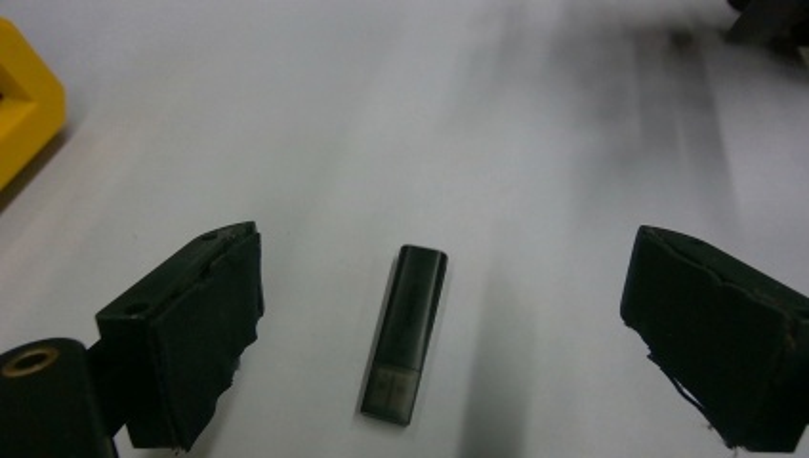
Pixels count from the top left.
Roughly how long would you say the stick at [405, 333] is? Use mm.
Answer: 60mm
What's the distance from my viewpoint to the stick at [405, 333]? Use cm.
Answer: 13.8cm
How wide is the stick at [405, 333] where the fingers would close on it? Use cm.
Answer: 1.7cm
